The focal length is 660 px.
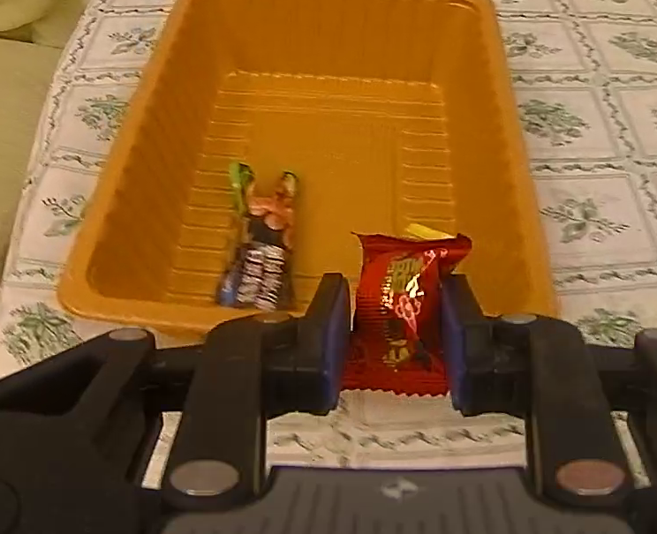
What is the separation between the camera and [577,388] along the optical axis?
81 mm

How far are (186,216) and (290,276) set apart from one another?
0.258ft

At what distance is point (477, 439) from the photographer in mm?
301

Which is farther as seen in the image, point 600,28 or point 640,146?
point 600,28

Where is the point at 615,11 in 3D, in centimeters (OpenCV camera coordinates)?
(25.4, -22.0, 51.1)

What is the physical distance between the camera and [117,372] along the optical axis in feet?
0.29

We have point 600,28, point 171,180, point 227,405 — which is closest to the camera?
point 227,405

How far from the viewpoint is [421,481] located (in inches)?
2.59

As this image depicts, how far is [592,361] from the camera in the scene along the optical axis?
0.287 ft

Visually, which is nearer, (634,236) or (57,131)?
(634,236)

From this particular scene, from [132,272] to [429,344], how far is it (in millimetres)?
215

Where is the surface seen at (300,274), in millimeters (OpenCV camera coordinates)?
(-15, 4, 357)

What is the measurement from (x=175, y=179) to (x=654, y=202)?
297mm

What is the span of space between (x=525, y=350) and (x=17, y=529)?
2.95 inches

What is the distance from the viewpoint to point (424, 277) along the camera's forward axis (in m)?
0.15

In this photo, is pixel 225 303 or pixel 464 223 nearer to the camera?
pixel 225 303

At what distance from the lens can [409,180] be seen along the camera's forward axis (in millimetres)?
398

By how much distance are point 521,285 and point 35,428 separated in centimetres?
24.2

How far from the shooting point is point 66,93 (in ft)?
1.45

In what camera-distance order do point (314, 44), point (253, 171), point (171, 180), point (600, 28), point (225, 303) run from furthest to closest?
point (600, 28) → point (314, 44) → point (253, 171) → point (171, 180) → point (225, 303)

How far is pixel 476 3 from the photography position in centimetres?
40.8

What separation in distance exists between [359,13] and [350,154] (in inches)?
3.94

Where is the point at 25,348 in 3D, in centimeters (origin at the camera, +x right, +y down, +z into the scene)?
(-16.0, 4.9, 32.3)
